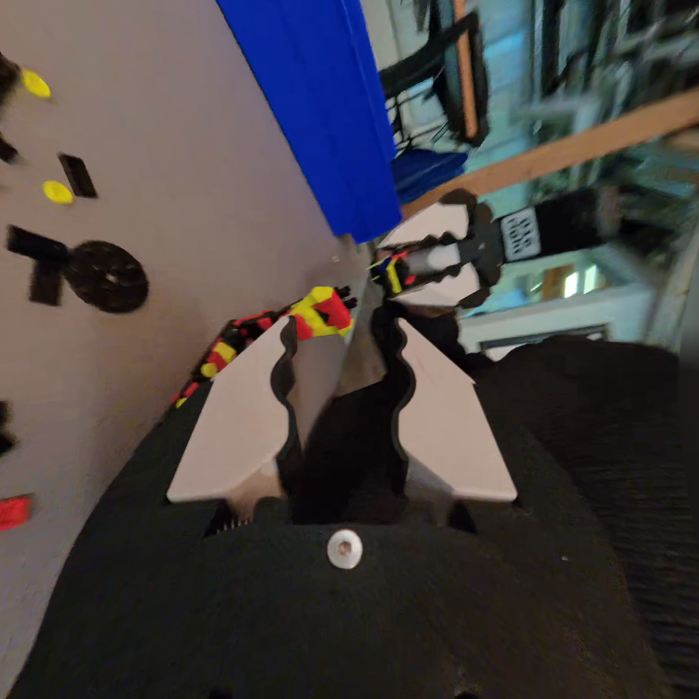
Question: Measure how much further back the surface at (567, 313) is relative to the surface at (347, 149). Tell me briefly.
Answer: Approximately 2412 mm.

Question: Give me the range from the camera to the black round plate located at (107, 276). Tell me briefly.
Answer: Approximately 130 mm.

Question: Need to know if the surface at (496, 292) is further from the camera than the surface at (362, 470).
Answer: yep

